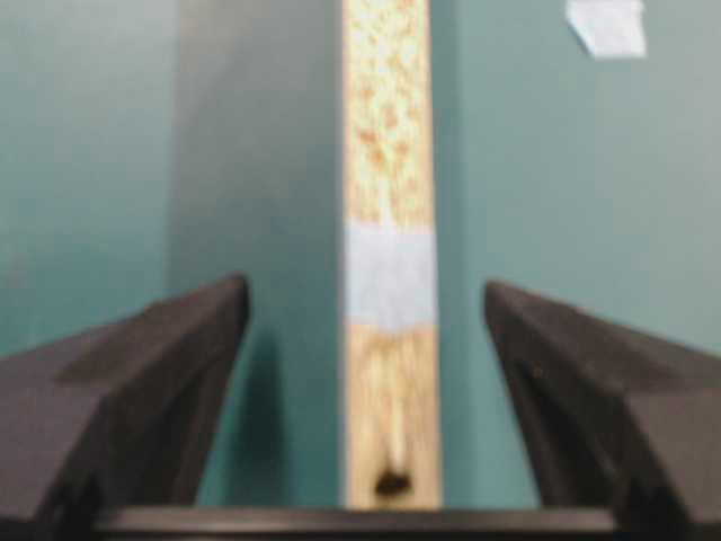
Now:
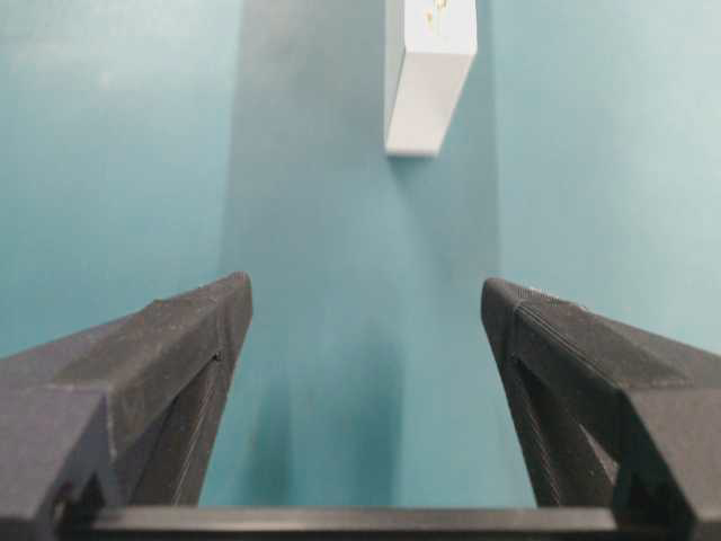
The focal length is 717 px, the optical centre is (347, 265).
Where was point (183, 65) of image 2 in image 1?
hidden
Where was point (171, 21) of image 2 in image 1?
hidden
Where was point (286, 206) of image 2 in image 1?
out of view
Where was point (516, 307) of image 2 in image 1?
on the gripper
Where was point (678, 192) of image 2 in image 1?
out of view
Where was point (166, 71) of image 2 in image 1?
hidden
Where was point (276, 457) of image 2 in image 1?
out of view
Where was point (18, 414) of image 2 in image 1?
on the gripper
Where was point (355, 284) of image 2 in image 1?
out of view
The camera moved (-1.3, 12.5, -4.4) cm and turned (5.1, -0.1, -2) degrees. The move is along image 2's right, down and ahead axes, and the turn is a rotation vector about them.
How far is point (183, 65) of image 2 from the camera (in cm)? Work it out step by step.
Match in image 1: hidden, so can't triangulate
Depth by eye: about 20.5 cm
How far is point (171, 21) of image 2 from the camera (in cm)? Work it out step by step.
Match in image 1: hidden, so can't triangulate
Depth by eye: about 20.8 cm
